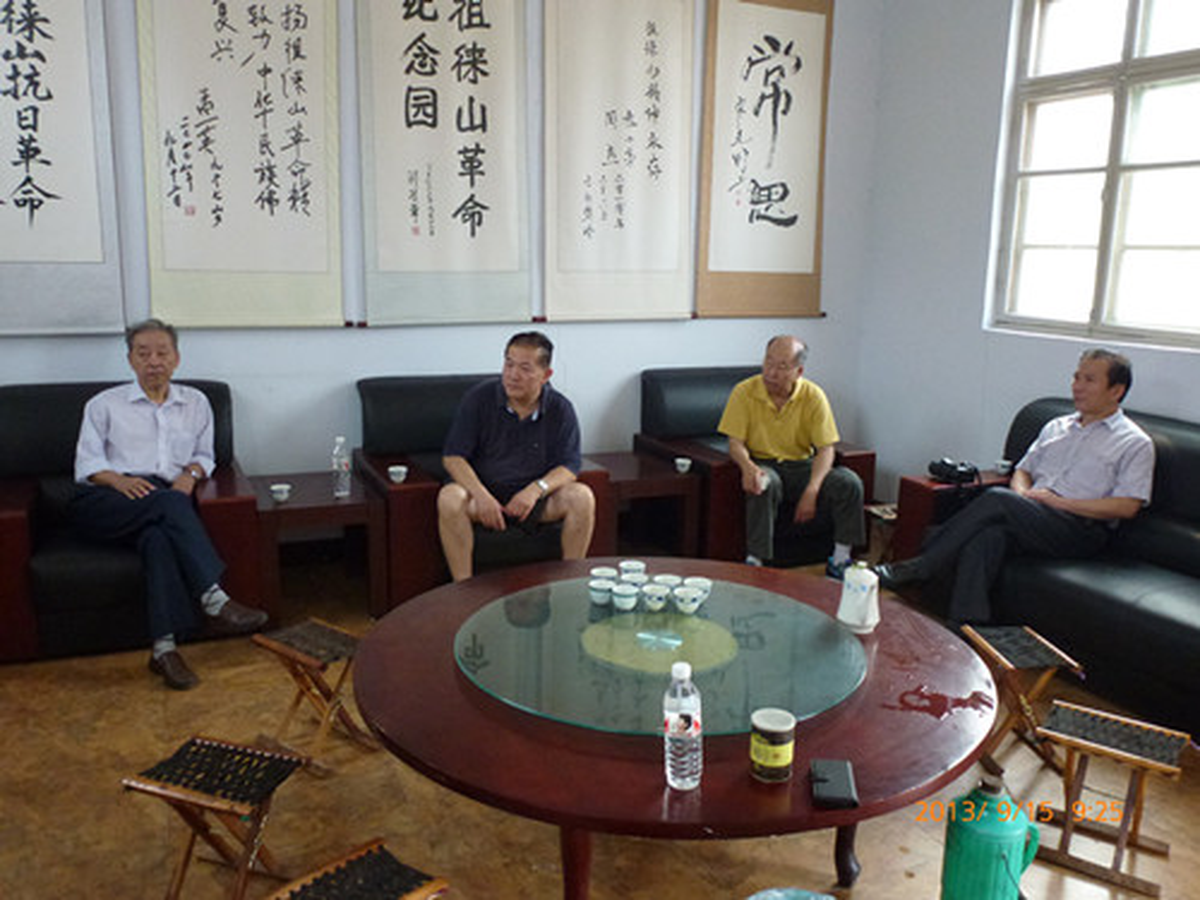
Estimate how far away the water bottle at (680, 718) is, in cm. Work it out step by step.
Endpoints: (681, 661), (684, 791)
True size ≈ 23.2 cm
Apparent size = √((684 - 681)² + (791 - 661)²) = 130 px
Focal length ≈ 940 px
Distance from the camera = focal length · true size / apparent size = 940 · 23.2 / 130 = 167.8 cm
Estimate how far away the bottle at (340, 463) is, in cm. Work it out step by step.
Endpoints: (341, 435), (341, 498)
True size ≈ 25.3 cm
Apparent size = 498 - 435 = 63 px
Distance from the camera = focal length · true size / apparent size = 940 · 25.3 / 63 = 377.5 cm
